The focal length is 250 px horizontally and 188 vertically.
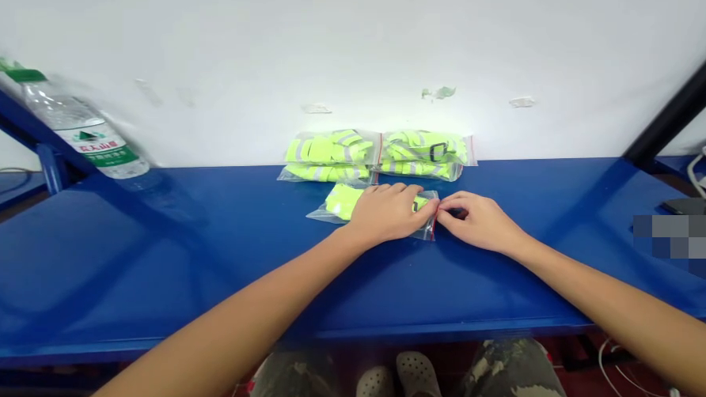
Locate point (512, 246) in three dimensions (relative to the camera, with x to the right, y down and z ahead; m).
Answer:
(0.170, 0.069, 0.242)

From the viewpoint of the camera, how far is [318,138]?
455 mm

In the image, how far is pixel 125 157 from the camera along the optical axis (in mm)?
542

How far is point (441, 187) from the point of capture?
45.7cm

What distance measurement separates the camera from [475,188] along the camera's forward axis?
20.65 inches

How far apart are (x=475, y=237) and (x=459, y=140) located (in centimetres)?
27.3

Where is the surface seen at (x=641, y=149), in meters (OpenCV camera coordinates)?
(0.594, -0.135, 0.409)

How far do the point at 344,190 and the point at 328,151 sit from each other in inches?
4.02

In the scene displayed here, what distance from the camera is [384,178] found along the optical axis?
477 millimetres

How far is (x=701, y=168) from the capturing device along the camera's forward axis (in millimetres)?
396

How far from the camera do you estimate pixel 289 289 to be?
0.783ft

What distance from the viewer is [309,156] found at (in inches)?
16.99

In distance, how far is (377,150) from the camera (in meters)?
0.430

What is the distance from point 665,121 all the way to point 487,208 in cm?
49.4

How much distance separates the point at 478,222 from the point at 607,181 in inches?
20.47

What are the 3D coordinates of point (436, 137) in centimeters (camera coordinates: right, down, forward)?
(14.5, -14.2, 41.4)
